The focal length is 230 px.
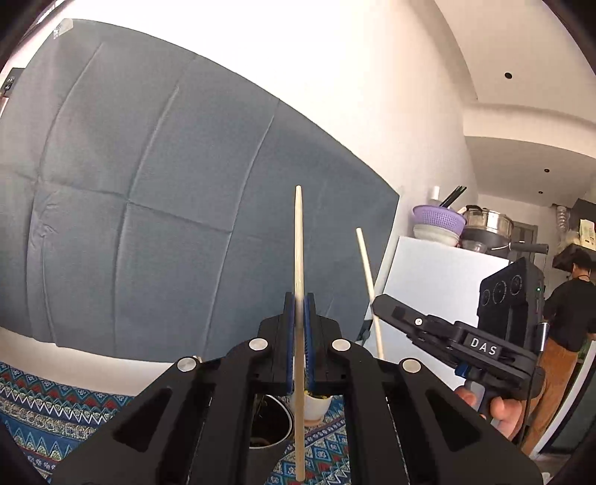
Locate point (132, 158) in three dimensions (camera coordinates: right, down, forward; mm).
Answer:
(-270, -138, 285)

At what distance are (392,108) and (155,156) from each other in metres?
0.800

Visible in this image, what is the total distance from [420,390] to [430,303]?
2.662 feet

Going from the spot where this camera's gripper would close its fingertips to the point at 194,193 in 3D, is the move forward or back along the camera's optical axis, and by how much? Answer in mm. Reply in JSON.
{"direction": "forward", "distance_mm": 239}

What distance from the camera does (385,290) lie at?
2.806 feet

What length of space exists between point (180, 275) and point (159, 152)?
0.220m

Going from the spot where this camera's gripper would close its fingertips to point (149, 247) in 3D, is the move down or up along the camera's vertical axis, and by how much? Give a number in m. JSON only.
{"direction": "up", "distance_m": 0.028}

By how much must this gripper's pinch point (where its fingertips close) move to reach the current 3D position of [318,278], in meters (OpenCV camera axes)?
(0.056, 0.060, 0.475)

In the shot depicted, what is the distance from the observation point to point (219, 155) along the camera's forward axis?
38.3cm

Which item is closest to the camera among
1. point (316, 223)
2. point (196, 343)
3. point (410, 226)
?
point (196, 343)

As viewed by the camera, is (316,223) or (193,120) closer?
(193,120)

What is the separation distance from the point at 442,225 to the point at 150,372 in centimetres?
97.3

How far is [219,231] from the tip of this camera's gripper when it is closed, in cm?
32.3

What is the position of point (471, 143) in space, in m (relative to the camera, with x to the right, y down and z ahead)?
(1.640, -0.943, 1.549)

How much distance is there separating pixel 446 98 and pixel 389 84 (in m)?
0.922

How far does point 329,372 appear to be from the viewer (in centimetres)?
6.9

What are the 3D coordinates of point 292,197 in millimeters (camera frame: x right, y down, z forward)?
(-10, -102, 505)

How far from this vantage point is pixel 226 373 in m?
0.060

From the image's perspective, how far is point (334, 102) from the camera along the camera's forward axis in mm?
526

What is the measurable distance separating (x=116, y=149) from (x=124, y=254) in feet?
0.573

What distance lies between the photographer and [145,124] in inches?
11.16

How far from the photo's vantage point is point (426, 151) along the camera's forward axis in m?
0.938

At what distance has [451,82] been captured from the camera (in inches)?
46.82

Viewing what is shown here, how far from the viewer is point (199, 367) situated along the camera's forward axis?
0.207 feet

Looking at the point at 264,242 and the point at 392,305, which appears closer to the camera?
the point at 392,305

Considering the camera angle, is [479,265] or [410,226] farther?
[410,226]

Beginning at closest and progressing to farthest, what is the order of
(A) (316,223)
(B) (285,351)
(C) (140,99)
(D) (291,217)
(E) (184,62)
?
(B) (285,351) < (C) (140,99) < (E) (184,62) < (D) (291,217) < (A) (316,223)
